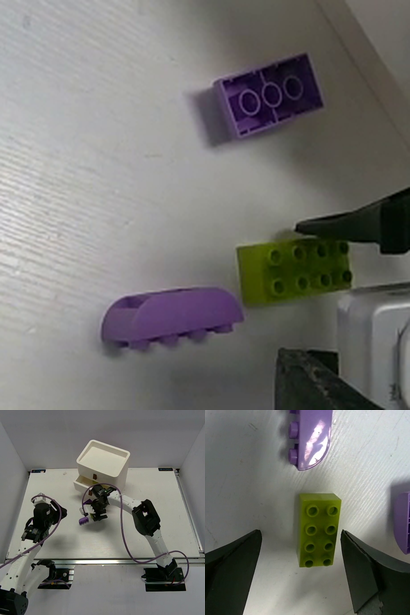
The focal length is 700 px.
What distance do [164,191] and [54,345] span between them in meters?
0.098

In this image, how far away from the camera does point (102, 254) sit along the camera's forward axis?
33.9 cm

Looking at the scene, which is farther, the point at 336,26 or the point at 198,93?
the point at 336,26

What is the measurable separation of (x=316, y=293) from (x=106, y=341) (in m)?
0.125

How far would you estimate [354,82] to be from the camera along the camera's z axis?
448 mm

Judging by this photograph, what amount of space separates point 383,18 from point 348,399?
0.257 metres

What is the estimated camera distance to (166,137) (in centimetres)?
36.8

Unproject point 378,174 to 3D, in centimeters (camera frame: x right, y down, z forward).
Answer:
(10.8, -1.8, 45.0)

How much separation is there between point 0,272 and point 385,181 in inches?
9.98

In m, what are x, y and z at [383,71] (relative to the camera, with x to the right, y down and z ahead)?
(0.111, -0.082, 0.459)

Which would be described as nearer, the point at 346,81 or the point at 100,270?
the point at 100,270

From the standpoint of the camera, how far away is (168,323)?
0.319 meters

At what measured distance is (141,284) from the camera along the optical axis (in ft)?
1.143

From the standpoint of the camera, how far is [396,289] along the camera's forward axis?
0.251 metres

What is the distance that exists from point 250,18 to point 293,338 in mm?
181

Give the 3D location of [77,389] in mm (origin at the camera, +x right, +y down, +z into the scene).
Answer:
(-60, 87, 322)

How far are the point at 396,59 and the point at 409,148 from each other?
13.9cm

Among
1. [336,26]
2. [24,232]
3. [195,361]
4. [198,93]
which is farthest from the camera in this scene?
[336,26]

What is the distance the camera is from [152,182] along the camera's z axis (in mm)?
360

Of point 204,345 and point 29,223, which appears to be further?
point 204,345

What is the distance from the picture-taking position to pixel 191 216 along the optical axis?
370 millimetres

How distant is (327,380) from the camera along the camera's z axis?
0.117 meters

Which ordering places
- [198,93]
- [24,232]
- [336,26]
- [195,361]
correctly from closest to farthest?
[24,232]
[195,361]
[198,93]
[336,26]
